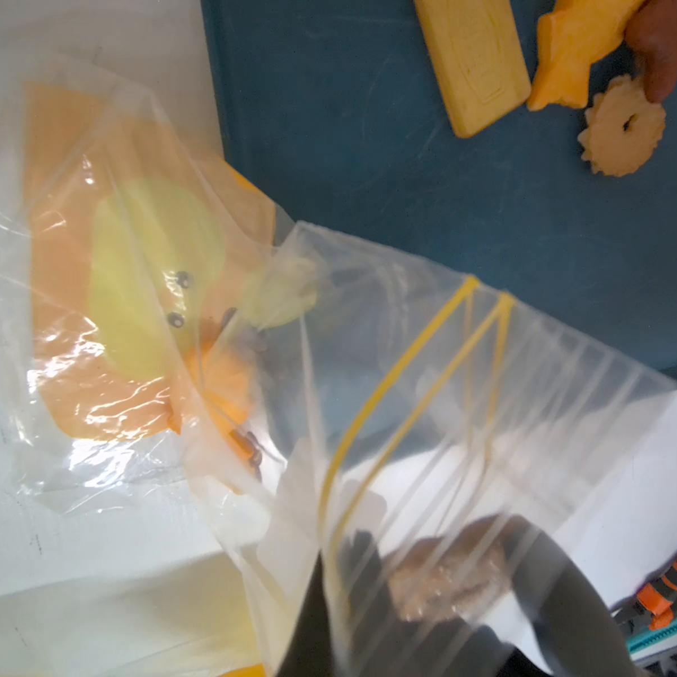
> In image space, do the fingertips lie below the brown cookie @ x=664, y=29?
yes
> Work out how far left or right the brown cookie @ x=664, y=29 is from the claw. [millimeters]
135 to the right
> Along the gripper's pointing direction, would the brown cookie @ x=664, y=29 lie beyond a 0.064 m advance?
yes
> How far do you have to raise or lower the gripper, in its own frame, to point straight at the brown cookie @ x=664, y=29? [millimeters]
125 up
